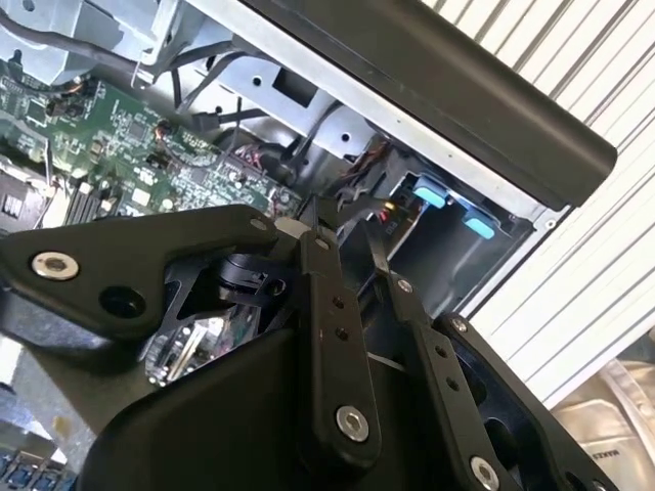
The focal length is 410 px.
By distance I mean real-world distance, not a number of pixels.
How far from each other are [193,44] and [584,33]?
28.6 cm

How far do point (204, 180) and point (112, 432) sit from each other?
1.012ft

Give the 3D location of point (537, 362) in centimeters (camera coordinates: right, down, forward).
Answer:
(23.6, 13.2, 44.8)

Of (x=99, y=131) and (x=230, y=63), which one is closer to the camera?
(x=230, y=63)

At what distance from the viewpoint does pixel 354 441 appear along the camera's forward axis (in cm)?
6.1

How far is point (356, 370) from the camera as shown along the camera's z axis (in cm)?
7.5

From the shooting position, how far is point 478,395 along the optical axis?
10.1 centimetres

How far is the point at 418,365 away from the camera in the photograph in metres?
0.086

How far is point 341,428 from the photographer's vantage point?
0.062m

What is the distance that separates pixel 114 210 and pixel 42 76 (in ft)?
0.445

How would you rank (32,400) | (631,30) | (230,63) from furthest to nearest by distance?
1. (631,30)
2. (230,63)
3. (32,400)

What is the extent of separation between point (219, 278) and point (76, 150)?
0.306 meters

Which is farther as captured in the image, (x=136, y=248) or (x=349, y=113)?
(x=349, y=113)

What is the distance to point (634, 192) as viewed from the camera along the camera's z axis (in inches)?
14.02

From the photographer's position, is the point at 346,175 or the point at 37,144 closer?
the point at 346,175

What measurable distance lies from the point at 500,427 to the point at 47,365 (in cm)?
9.3

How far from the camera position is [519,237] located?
0.206 metres

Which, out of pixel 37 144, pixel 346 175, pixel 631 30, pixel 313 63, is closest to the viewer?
pixel 313 63

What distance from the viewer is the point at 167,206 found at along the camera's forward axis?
0.352 meters

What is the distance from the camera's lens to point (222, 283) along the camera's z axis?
0.338 ft

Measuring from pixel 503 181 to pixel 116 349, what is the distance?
6.77 inches

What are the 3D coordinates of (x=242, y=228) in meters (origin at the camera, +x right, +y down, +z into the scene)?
(-0.022, -0.004, 0.107)

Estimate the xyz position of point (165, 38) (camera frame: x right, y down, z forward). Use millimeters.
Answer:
(-69, -88, 172)
